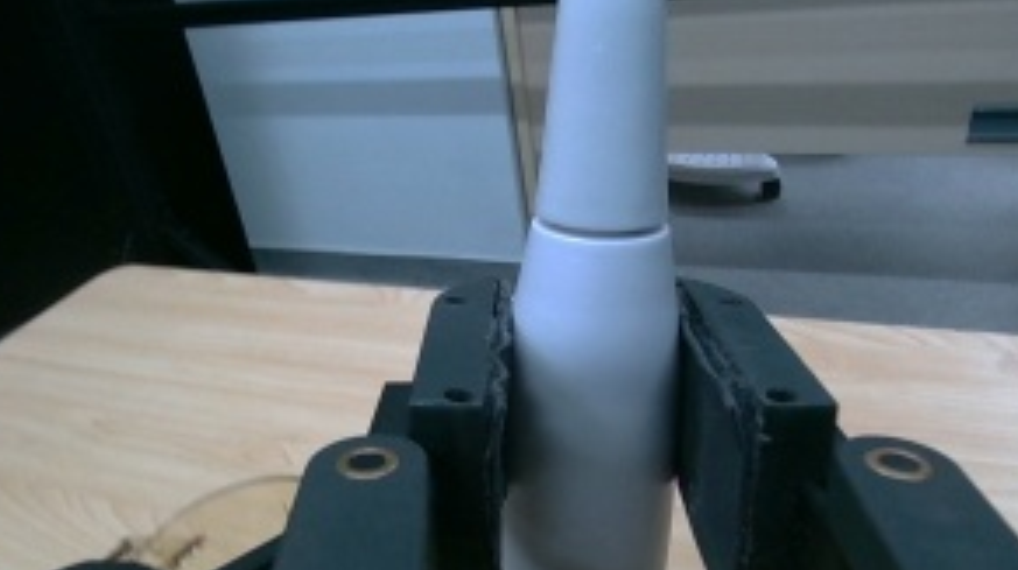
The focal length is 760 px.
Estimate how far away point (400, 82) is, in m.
1.492
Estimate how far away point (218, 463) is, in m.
0.431
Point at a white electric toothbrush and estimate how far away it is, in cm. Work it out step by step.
Location: (585, 522)
Endpoints: (519, 289), (673, 299)
Apparent size = √((673 − 519)² + (299 − 289)²) = 154 px
Real size ≈ 1.8 cm
Distance = focal length × real size ÷ apparent size = 760 × 1.8 ÷ 154 = 8.9 cm
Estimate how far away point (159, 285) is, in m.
0.637
